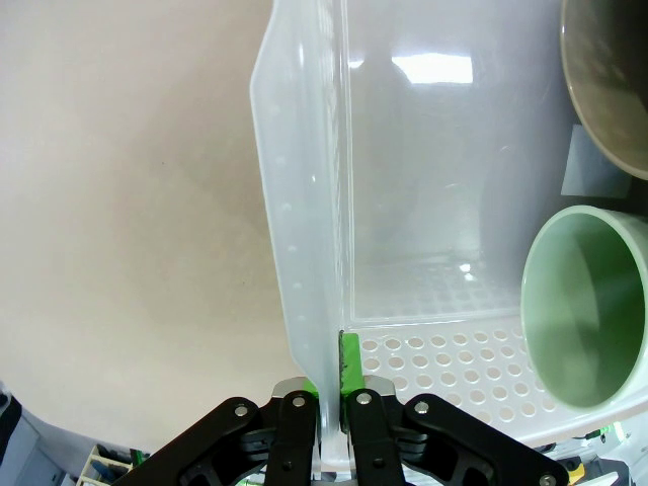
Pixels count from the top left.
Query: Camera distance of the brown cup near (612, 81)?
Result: 0.134 m
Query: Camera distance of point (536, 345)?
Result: 0.169 m
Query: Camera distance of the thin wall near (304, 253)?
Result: 0.087 m
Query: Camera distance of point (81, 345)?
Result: 0.248 m
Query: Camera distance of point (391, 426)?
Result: 0.092 m
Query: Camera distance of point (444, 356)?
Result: 0.199 m
